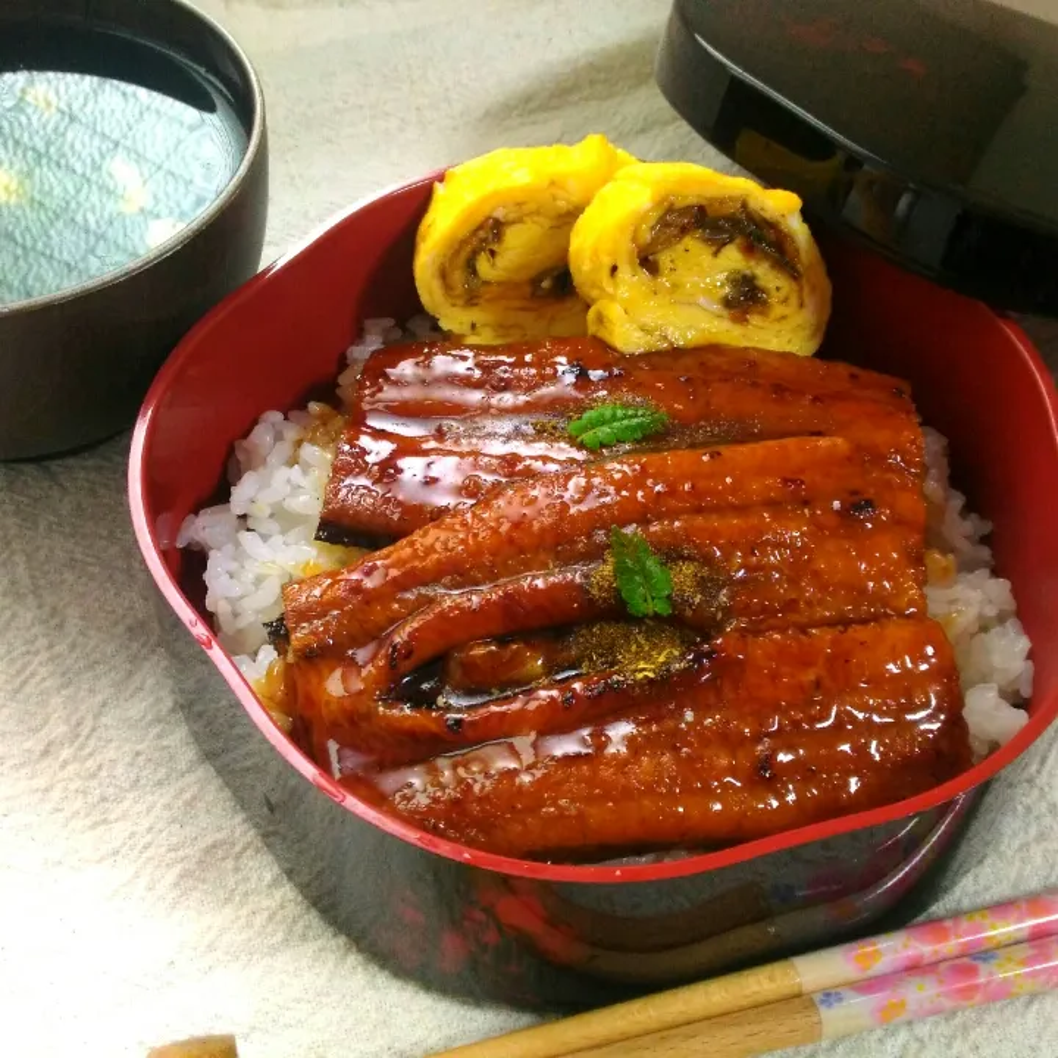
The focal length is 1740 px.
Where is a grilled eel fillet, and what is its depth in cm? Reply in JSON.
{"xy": [736, 681], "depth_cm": 25.6}
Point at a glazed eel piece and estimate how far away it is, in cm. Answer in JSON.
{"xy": [575, 595], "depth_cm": 26.2}
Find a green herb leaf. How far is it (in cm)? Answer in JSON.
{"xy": [616, 425], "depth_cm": 28.6}
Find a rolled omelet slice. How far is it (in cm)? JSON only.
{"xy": [698, 263], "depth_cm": 29.7}
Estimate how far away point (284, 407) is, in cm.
32.5
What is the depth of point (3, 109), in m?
0.32
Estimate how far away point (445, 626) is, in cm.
26.0
